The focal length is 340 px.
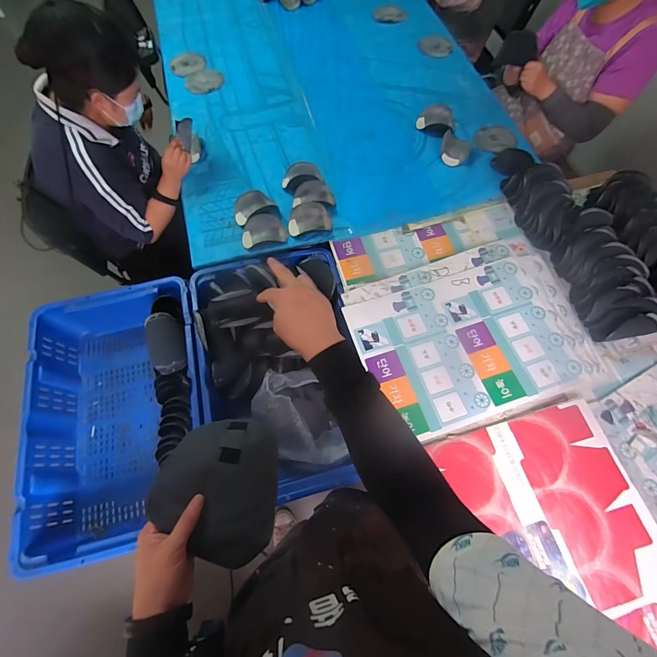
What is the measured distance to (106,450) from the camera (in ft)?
3.260

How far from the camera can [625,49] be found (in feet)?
3.890

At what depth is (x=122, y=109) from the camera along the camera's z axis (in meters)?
1.007

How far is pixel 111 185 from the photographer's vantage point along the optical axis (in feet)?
3.410

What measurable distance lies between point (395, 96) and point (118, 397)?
60.12 inches

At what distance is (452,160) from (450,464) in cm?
102.1

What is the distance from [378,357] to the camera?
897 millimetres

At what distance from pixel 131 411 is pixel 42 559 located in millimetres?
381

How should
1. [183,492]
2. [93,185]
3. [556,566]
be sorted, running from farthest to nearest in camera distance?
[93,185]
[556,566]
[183,492]

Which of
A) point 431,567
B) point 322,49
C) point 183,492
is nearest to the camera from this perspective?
point 431,567

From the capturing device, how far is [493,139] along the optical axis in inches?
50.59

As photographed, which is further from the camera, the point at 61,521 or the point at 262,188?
the point at 262,188

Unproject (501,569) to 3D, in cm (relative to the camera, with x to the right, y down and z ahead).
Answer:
(14.6, 20.4, 28.7)

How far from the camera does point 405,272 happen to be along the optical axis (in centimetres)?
102.0

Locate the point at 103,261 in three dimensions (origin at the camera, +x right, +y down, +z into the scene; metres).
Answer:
(-0.869, -0.258, 1.309)

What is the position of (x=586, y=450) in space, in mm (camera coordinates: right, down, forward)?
(625, 295, 822)

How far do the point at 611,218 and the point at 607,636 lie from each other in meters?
1.160

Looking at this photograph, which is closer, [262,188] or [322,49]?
[262,188]

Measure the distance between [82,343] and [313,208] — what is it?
0.868 m

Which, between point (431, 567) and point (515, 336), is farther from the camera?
point (515, 336)

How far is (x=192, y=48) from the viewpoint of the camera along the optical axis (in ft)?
5.085

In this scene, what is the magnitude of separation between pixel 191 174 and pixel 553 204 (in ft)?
3.789

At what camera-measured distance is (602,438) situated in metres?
0.832
